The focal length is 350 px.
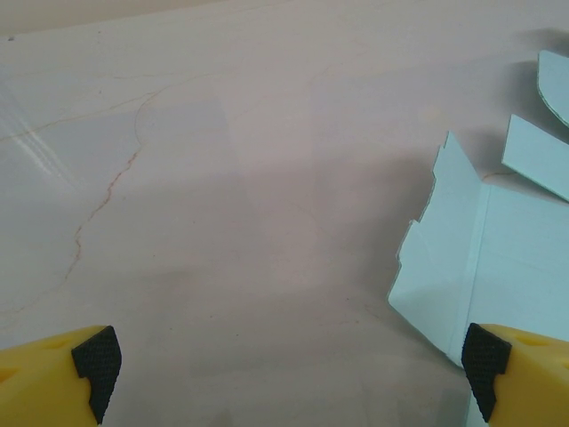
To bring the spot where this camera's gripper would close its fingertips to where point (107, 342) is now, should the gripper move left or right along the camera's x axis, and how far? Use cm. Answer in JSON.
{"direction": "left", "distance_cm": 4.8}

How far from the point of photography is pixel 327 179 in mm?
202

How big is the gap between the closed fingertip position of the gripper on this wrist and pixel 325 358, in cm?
5.8

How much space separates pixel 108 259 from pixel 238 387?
0.322ft

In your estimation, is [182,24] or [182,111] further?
[182,24]

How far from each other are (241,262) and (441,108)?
0.542 feet

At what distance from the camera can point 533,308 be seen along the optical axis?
0.15 metres

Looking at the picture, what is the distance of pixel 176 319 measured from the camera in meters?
0.16

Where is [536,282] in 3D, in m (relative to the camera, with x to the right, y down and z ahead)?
(0.111, 0.031, 0.153)

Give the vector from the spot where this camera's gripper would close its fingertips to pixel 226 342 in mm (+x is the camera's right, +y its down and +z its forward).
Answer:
(-27, 22, 58)

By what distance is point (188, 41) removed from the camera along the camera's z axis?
1.052 feet

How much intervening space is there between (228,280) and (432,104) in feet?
0.58

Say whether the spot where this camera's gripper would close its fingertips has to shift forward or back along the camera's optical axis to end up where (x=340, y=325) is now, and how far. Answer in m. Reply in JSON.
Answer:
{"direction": "forward", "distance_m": 0.058}

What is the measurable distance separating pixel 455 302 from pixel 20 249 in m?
0.23

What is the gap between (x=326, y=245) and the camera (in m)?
0.18

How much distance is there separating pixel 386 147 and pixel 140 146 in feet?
0.53

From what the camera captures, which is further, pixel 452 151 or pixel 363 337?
pixel 452 151

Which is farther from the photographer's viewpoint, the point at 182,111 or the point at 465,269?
the point at 182,111

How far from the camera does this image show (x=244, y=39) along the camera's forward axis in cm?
31.1

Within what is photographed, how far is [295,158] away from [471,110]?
0.394ft

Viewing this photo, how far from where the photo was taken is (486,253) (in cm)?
16.4

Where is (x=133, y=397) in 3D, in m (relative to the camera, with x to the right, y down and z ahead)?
(-0.062, 0.076, 0.142)

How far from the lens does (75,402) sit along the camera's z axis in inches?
3.05

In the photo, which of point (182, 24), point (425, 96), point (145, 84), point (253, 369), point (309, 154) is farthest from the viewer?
point (182, 24)

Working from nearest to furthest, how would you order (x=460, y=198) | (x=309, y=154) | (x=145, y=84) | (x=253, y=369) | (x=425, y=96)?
(x=253, y=369) → (x=460, y=198) → (x=309, y=154) → (x=425, y=96) → (x=145, y=84)

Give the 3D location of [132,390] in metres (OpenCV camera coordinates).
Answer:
(-0.064, 0.073, 0.144)

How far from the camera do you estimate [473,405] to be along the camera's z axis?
0.13m
